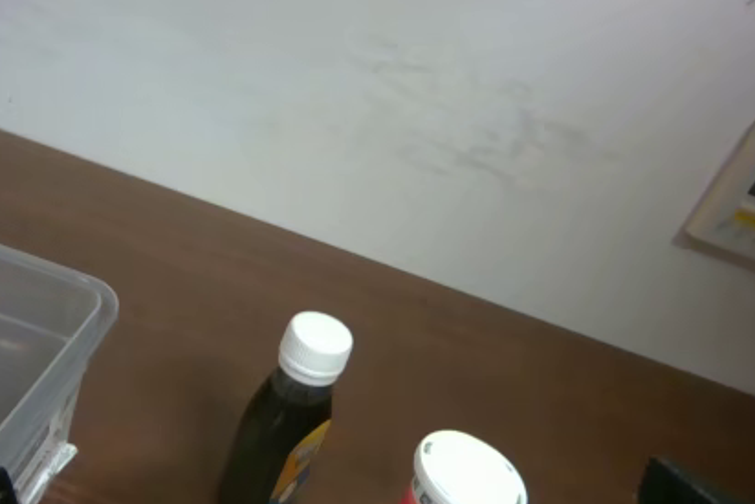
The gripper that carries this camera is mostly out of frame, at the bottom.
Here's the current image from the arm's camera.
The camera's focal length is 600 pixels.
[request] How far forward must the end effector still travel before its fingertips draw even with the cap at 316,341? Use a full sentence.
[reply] Counting only the direction the gripper points, the cap at 316,341 is ahead of the jaw tips by 6.0 inches.
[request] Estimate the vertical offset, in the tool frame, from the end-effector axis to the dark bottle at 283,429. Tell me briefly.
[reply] You'd move 3.9 inches down.
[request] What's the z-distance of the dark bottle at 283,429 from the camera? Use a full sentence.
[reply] In camera coordinates, the dark bottle at 283,429 has a depth of 10.6 inches.
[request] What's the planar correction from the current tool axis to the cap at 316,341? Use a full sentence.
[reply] It's 0.2 inches right and 2.3 inches down in the gripper's frame.
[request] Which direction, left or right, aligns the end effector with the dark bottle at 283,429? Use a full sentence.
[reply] Horizontally, the dark bottle at 283,429 is offset from the gripper to the left.
